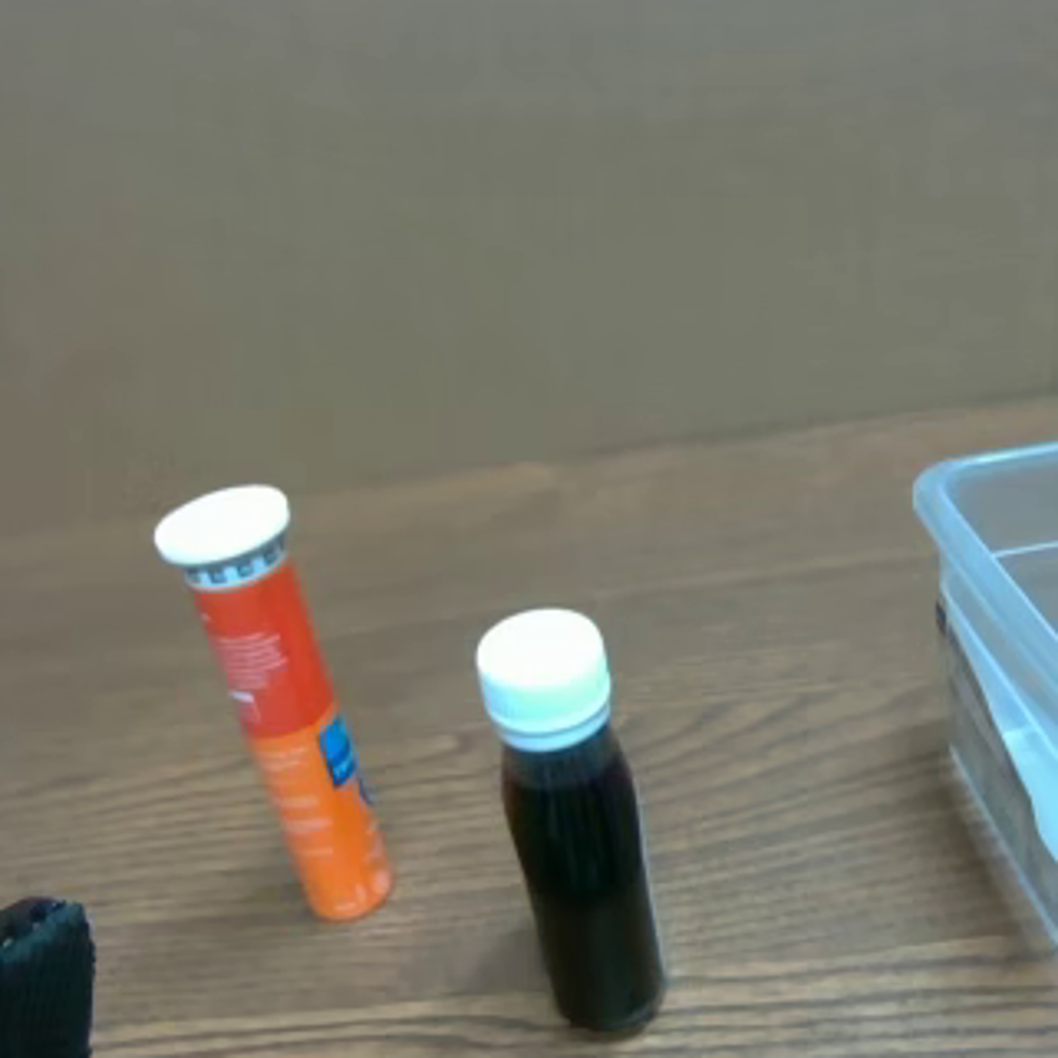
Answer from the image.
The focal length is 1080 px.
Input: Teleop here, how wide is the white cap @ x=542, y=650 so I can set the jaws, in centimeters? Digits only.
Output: 2.8
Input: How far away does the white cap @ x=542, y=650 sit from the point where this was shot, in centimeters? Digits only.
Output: 24.5
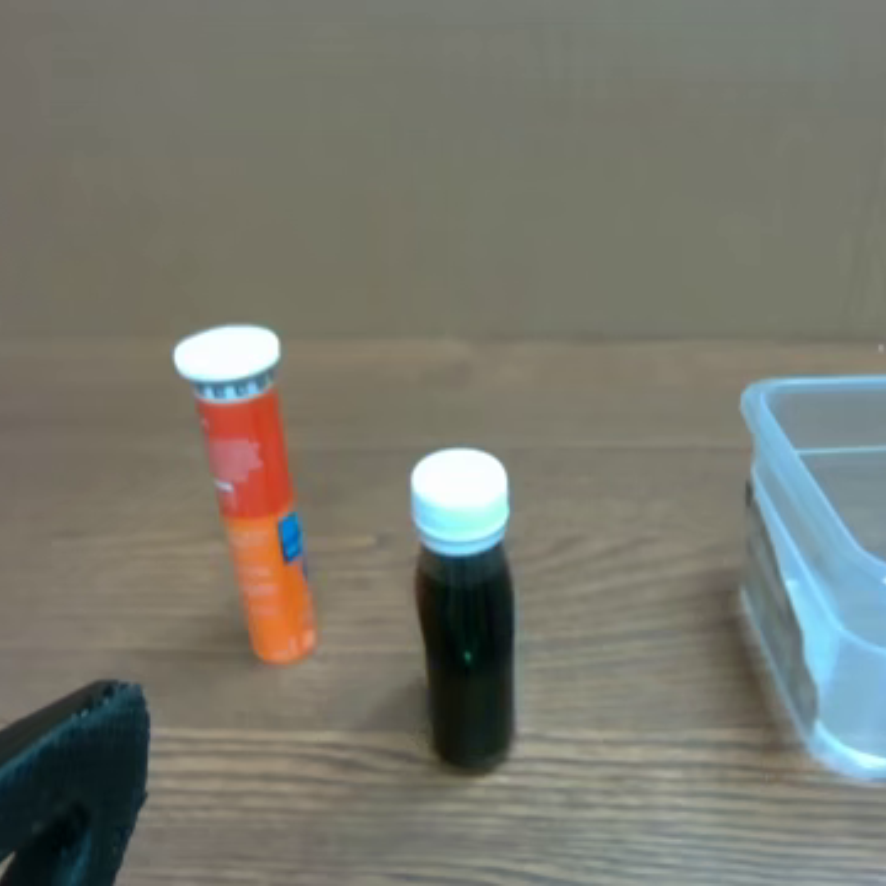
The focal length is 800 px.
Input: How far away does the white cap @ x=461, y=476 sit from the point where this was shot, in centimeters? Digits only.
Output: 24.5
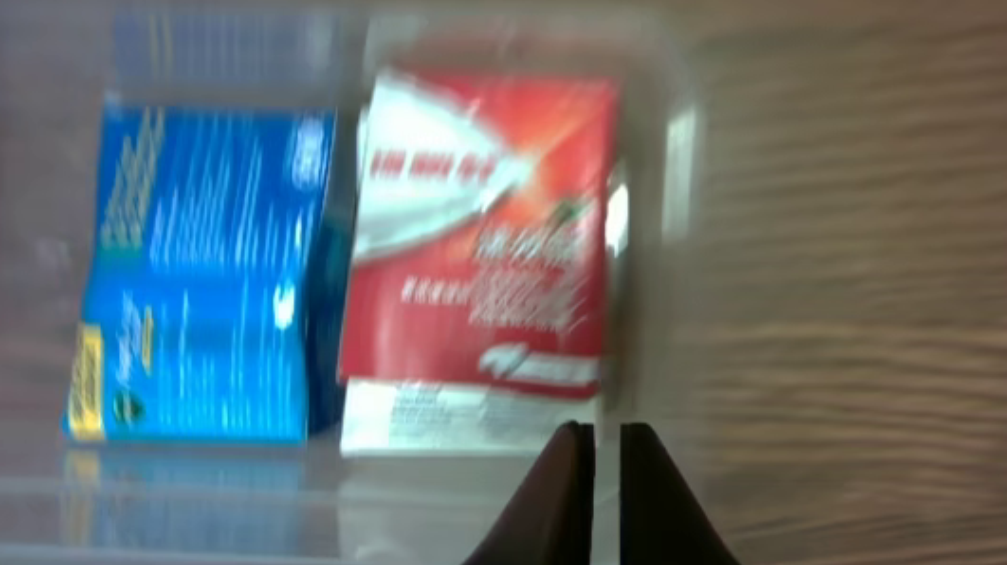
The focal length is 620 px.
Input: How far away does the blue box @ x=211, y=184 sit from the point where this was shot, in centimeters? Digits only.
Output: 20.4
